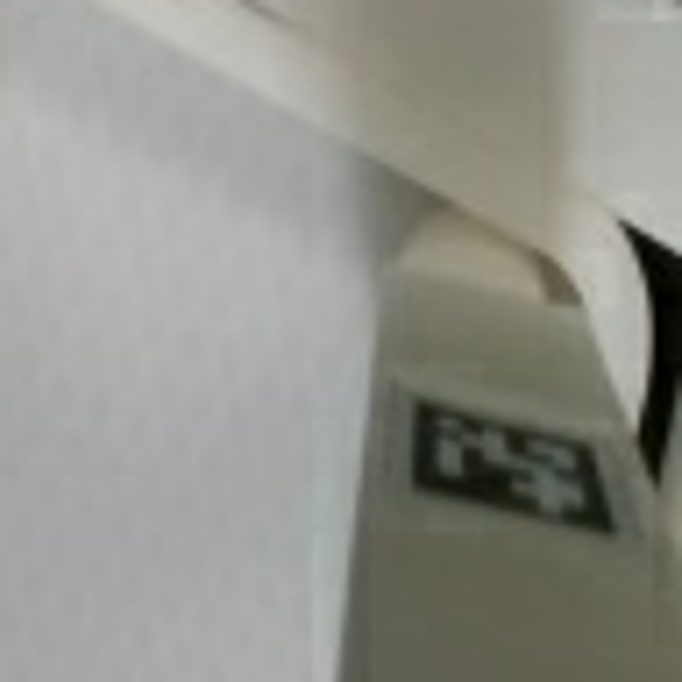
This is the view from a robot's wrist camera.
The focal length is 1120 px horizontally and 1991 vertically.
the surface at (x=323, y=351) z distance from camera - 205 millimeters
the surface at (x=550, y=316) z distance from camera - 166 millimeters
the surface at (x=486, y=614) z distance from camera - 89 millimeters
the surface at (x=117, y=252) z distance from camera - 206 millimeters
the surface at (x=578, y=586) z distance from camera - 95 millimeters
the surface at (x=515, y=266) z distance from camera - 177 millimeters
